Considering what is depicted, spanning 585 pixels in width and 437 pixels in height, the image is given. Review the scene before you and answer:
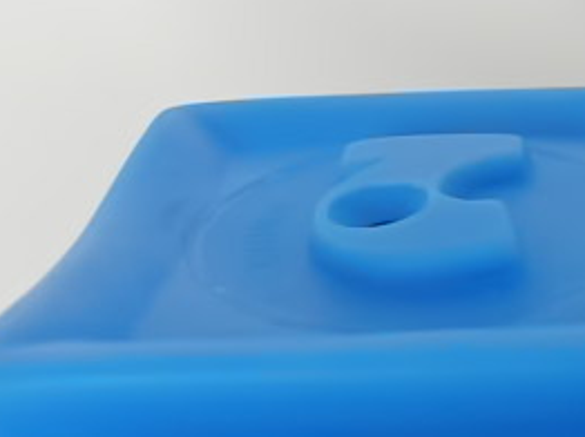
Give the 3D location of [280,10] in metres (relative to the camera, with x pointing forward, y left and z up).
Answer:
(0.260, 0.003, 0.048)

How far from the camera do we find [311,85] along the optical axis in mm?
266

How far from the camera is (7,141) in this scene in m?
0.281

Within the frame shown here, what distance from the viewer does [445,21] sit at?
256 millimetres

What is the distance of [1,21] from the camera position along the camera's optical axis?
27.0 centimetres

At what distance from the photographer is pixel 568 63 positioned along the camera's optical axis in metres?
0.255

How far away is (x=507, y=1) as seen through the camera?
9.93 inches

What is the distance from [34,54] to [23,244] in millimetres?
48

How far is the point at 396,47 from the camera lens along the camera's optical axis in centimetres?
26.0

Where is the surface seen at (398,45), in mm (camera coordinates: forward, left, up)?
(259, -24, 40)

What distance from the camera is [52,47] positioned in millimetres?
271

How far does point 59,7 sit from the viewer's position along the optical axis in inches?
10.52

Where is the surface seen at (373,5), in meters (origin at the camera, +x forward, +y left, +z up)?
(0.257, -0.018, 0.049)
